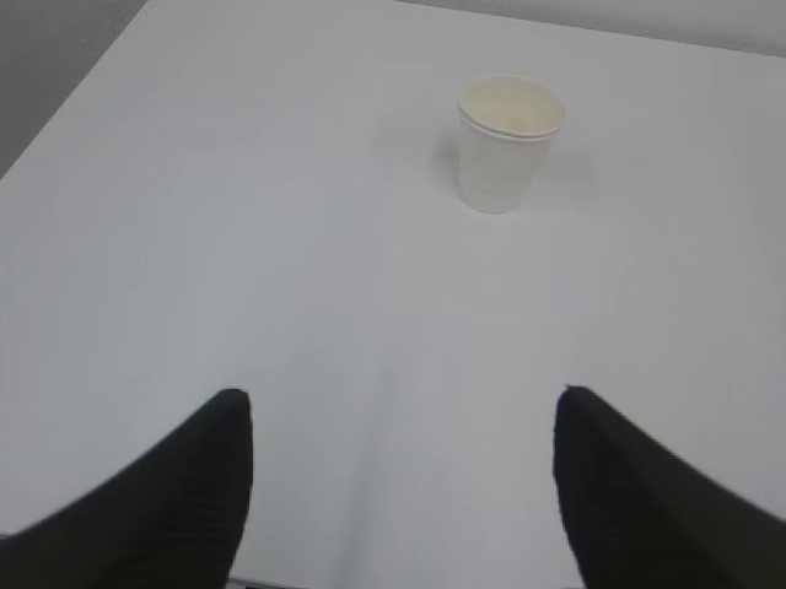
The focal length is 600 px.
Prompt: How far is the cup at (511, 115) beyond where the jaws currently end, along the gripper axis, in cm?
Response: 38.4 centimeters

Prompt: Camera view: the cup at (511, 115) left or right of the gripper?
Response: Right

